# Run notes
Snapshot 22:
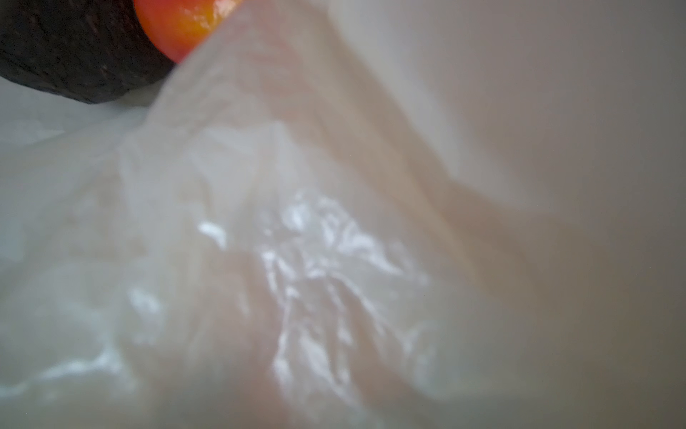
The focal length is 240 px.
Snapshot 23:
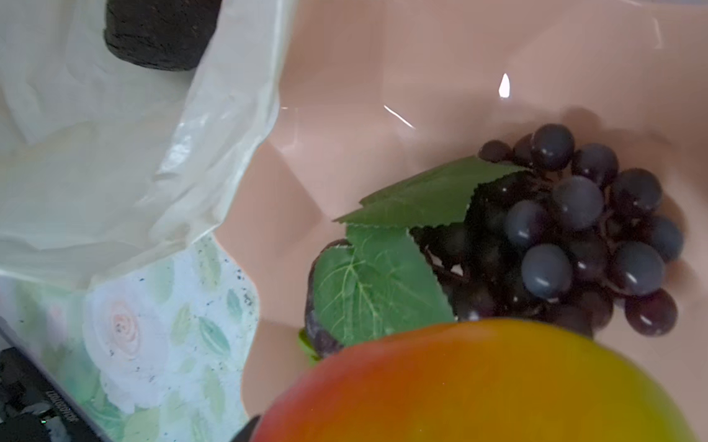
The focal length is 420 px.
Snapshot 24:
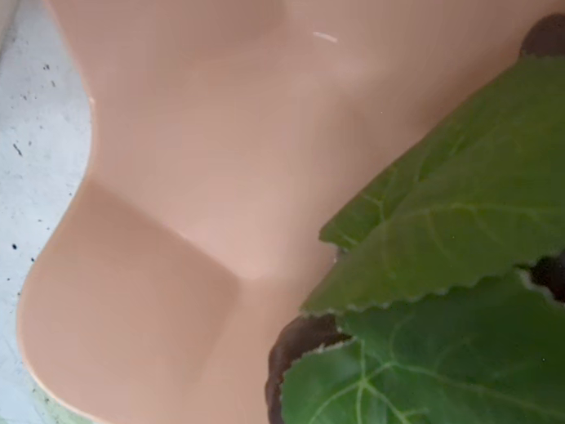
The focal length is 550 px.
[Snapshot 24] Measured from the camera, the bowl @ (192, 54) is 13.4 cm away.
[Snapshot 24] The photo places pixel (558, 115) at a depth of 8.5 cm.
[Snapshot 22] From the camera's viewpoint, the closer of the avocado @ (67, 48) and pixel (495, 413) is pixel (495, 413).
